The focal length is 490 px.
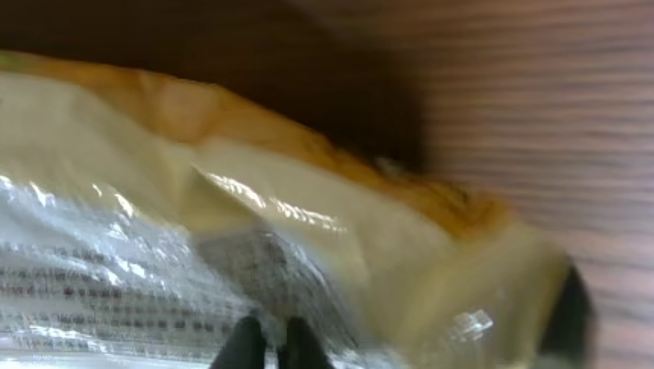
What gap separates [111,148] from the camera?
7.9 cm

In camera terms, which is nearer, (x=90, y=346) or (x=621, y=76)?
(x=621, y=76)

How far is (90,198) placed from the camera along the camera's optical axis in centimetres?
8.0

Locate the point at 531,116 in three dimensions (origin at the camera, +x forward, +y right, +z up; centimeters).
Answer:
(7.7, 3.0, 1.0)

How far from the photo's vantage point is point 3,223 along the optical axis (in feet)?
0.276

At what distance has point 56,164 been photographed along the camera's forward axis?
0.259 ft

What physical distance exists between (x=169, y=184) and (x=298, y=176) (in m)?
0.022

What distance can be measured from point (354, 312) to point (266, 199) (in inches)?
0.99

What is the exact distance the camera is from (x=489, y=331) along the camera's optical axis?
8.9 cm

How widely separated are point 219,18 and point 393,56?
0.030 metres

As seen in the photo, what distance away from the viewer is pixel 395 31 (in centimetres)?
7.6

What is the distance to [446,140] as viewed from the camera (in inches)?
3.25

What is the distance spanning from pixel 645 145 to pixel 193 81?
71 millimetres

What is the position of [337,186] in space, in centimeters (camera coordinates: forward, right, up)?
(8.0, 0.1, 0.0)

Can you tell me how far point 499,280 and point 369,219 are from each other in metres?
0.024

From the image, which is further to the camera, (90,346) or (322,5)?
(90,346)

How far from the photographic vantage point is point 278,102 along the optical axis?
8.7cm

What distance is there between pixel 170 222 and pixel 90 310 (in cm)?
2.9

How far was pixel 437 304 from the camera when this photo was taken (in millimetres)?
86

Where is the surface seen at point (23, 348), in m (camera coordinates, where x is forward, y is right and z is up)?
(0.098, -0.064, -0.035)
